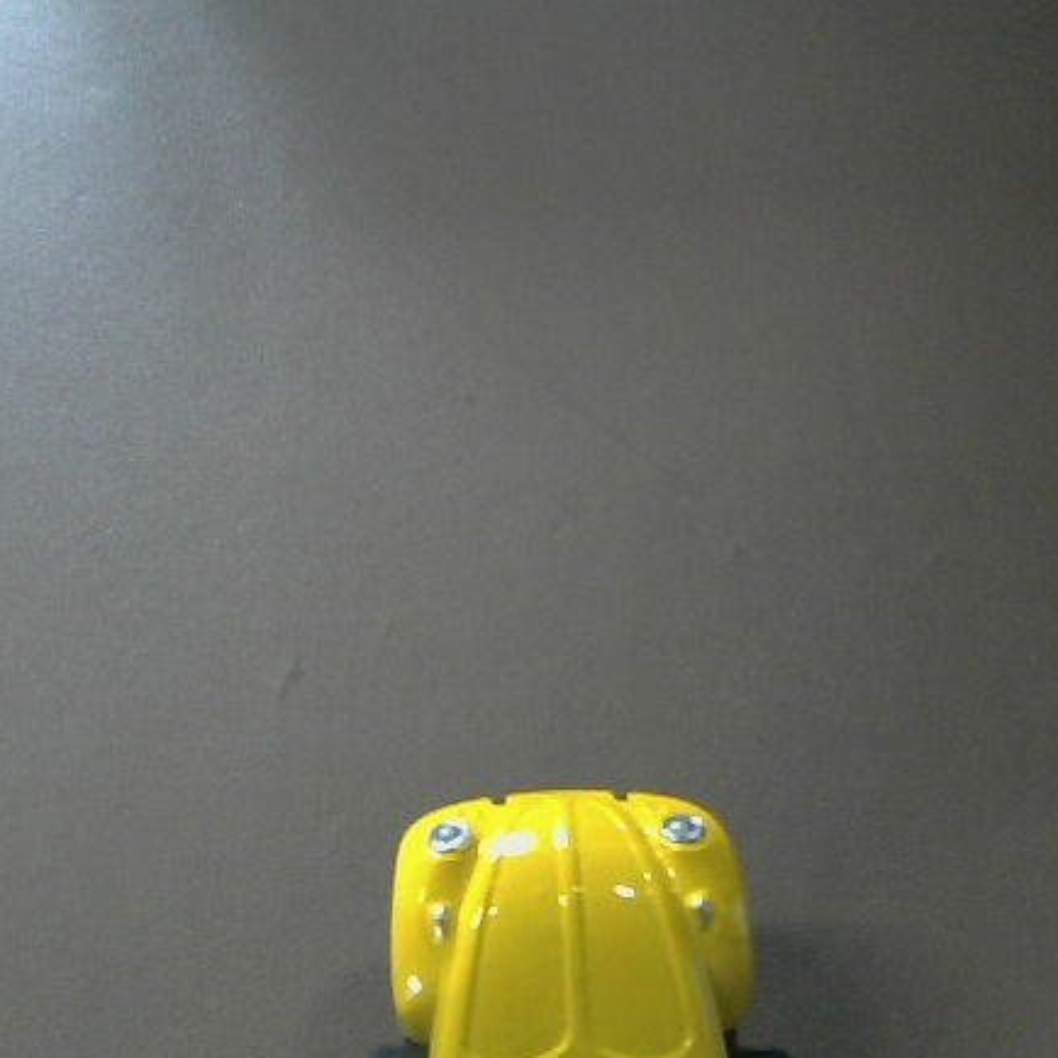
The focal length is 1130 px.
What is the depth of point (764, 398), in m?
0.249
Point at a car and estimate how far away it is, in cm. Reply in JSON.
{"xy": [566, 920], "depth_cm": 14.0}
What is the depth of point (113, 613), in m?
0.220
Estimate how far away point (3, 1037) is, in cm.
18.4
